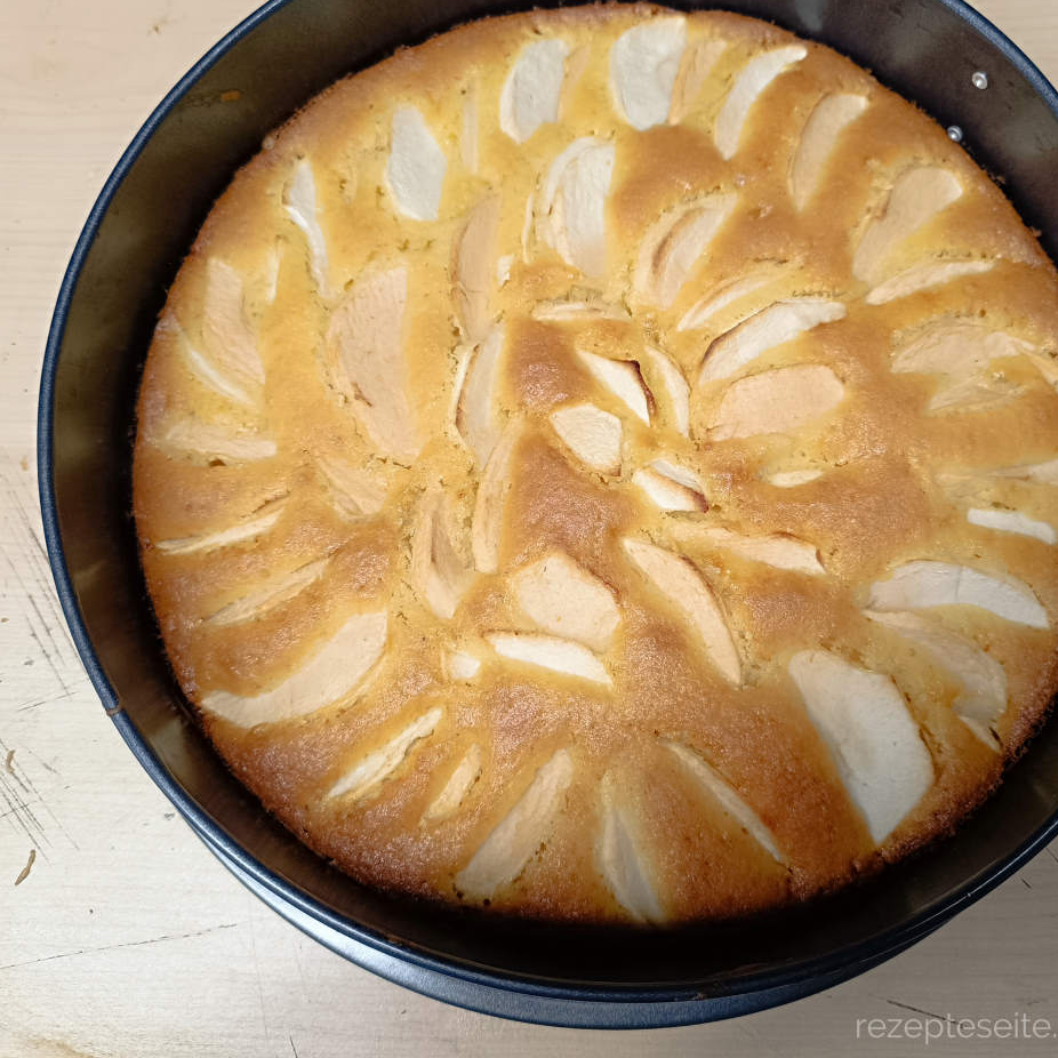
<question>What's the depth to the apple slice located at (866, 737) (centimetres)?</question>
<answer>About 32.8 cm.</answer>
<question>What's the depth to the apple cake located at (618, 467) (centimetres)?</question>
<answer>About 34.2 cm.</answer>
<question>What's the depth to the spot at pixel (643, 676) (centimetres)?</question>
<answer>About 32.7 cm.</answer>
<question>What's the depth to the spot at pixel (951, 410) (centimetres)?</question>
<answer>About 34.8 cm.</answer>
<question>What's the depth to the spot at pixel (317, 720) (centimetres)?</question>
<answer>About 33.3 cm.</answer>
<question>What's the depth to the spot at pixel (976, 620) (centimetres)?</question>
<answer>About 33.9 cm.</answer>
